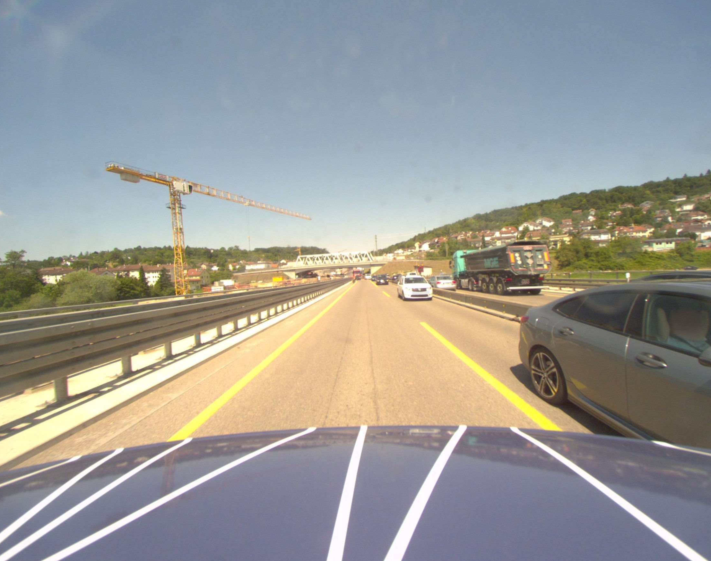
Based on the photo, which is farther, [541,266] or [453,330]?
[541,266]

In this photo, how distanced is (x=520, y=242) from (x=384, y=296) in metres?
10.2

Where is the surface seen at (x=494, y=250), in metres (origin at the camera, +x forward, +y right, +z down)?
(18.90, 9.17, -1.93)

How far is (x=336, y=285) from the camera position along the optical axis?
1521 inches

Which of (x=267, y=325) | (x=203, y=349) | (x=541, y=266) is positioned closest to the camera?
(x=203, y=349)

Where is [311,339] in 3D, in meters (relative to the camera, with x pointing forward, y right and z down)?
(8.00, -1.18, 1.62)

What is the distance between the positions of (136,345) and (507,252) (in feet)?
59.7

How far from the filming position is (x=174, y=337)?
5.65 meters

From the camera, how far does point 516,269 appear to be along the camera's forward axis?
16.3m

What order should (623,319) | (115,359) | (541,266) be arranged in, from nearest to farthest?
(623,319) → (115,359) → (541,266)

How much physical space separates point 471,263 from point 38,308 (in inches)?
4158

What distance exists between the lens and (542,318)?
360 centimetres

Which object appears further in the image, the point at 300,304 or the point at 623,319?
the point at 300,304

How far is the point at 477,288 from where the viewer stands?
22.5 m

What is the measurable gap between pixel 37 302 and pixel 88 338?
105069 mm

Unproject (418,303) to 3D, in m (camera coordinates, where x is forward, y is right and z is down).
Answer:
(16.46, 3.63, 1.31)

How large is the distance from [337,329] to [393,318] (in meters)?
2.70

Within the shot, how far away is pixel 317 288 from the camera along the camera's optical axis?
869 inches

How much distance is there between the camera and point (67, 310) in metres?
70.1

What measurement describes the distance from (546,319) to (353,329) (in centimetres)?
633

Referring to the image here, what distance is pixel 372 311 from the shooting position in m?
13.8

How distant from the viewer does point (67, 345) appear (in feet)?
12.1
